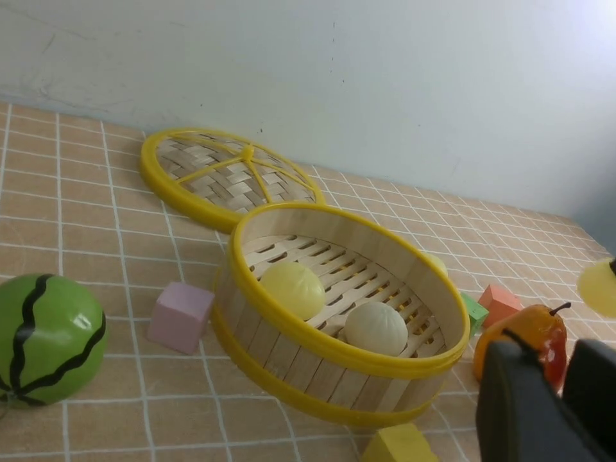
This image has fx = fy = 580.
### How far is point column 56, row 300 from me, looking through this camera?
~32.9 centimetres.

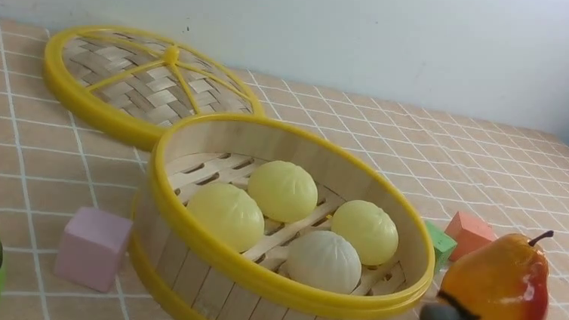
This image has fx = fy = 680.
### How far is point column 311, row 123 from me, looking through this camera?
~79.5 centimetres.

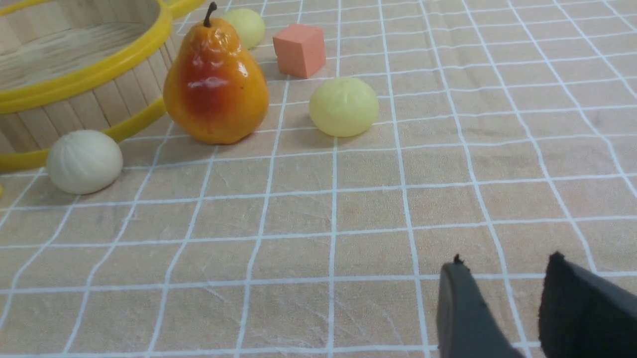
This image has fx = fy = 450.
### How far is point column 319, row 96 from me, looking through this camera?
~34.8 centimetres.

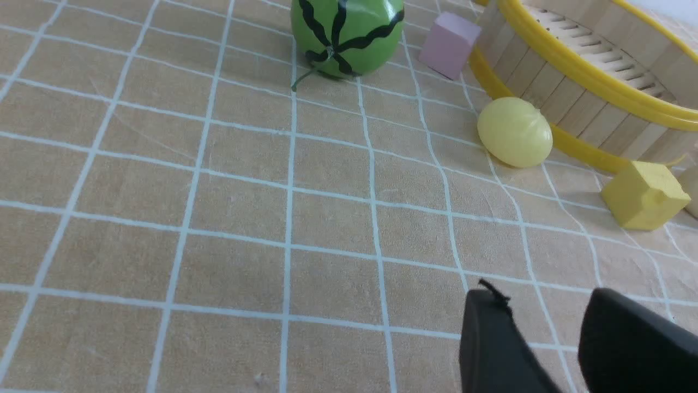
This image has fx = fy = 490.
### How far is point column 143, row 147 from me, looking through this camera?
~24.7 centimetres.

